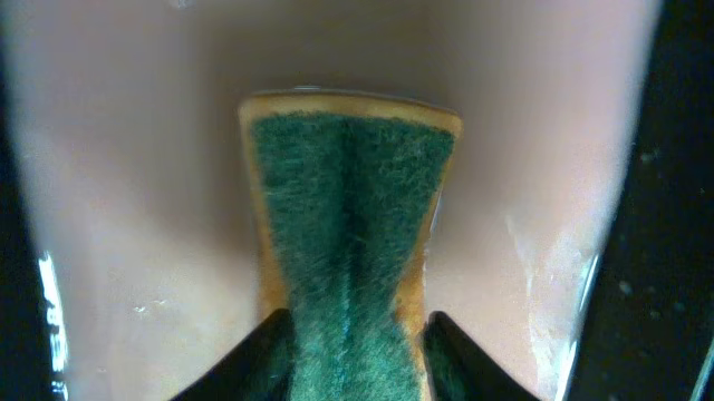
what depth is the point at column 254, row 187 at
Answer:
97 mm.
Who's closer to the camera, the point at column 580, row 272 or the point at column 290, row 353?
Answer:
The point at column 290, row 353.
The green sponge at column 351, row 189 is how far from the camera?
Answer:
91 mm.
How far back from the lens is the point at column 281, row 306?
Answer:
97 mm.
